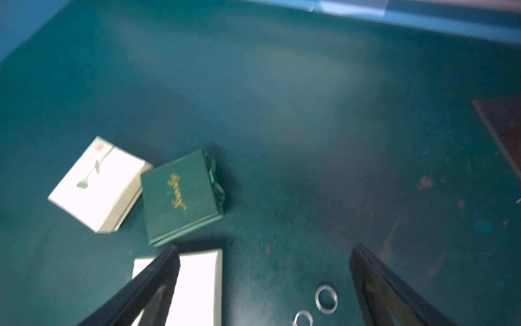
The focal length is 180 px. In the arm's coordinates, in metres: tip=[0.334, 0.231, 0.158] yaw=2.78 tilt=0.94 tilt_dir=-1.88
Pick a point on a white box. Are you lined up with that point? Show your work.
White box: pixel (98, 190)
Where the gripper would land, going straight down: (271, 260)
Offset right in the image ≈ -0.218 m
Offset up in the image ≈ 0.071 m
Image right, in the arm's axes = (cos(yaw), sin(yaw)) = (cos(2.78), sin(2.78)) = (-0.935, 0.354)
Image up, in the arm's axes = (-sin(yaw), cos(yaw)) = (-0.354, -0.935)
Move = offset right · image right + offset up · image up = -0.218 · (-0.935, 0.354) + 0.071 · (-0.354, -0.935) = (0.179, -0.144) m
Target = tip + move = (0.334, 0.231) + (0.179, -0.144) = (0.513, 0.087) m
Distance to move = √(0.179² + (-0.144)²) = 0.230 m
Lined up (within 0.02 m)? 0.230 ≥ 0.02, so no
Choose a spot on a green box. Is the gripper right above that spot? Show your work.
Green box: pixel (183, 194)
Where the gripper would land, going straight down: (271, 260)
Offset right in the image ≈ -0.107 m
Offset up in the image ≈ 0.068 m
Image right, in the arm's axes = (cos(yaw), sin(yaw)) = (cos(2.78), sin(2.78)) = (-0.935, 0.354)
Image up, in the arm's axes = (-sin(yaw), cos(yaw)) = (-0.354, -0.935)
Move = offset right · image right + offset up · image up = -0.107 · (-0.935, 0.354) + 0.068 · (-0.354, -0.935) = (0.076, -0.101) m
Target = tip + move = (0.334, 0.231) + (0.076, -0.101) = (0.410, 0.130) m
Distance to move = √(0.076² + (-0.101)²) = 0.126 m
Lined up (within 0.02 m)? 0.126 ≥ 0.02, so no
